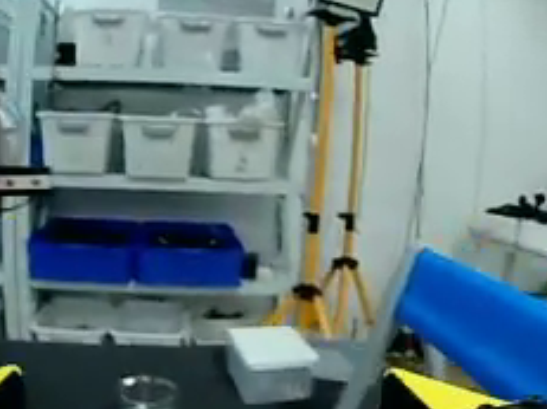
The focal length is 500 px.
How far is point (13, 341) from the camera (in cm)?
79.7
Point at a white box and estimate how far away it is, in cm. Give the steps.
Position in the image: (157, 143)
Edges: (124, 147), (192, 147)
Size in the image = 192 - 124 = 68 px
Actual size ~ 25.6 cm
Depth = focal length * actual size / size in the image = 500 * 25.6 / 68 = 188.2 cm
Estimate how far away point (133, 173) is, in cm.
187.3
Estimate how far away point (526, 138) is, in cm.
268.6
